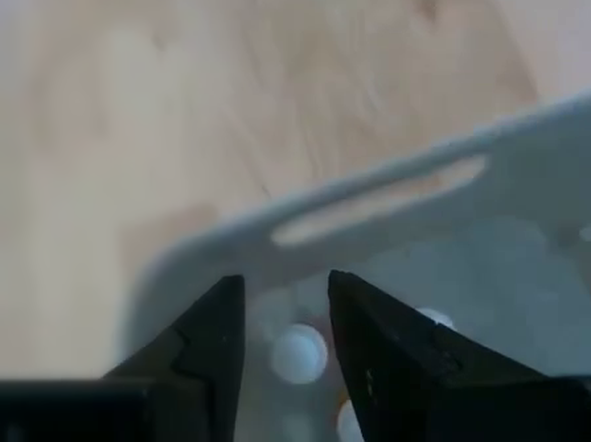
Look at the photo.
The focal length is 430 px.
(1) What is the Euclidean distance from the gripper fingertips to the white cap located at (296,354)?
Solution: 62 millimeters.
